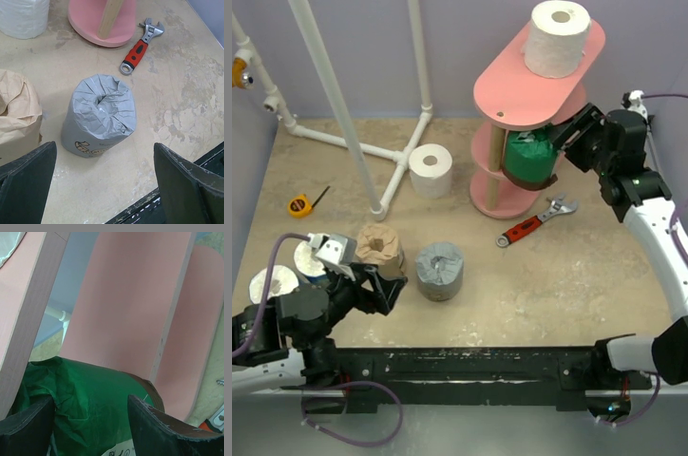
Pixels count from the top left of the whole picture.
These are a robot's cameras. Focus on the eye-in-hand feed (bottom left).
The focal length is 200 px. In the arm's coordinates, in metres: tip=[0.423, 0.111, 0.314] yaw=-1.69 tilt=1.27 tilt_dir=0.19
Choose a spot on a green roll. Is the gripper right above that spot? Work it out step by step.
Green roll: at (93, 404)
Going straight down, the gripper lands at: (90, 396)
Offset right in the image ≈ 0.007 m
Offset up in the image ≈ -0.007 m
Image right, in the arm's axes = (cos(yaw), sin(yaw)) = (cos(-1.69), sin(-1.69)) = (-0.119, -0.993)
Image up, in the arm's axes = (-sin(yaw), cos(yaw)) = (0.993, -0.119)
Move = offset right × image right + offset up × image up = 0.007 × (-0.119, -0.993) + (-0.007) × (0.993, -0.119) = (-0.008, -0.006) m
New position = tip + move = (0.423, 0.111) + (-0.008, -0.006) = (0.415, 0.105) m
Length of the move = √((-0.008)² + (-0.006)²) = 0.010 m
Lined up (within 0.02 m)? 0.010 < 0.02, so yes
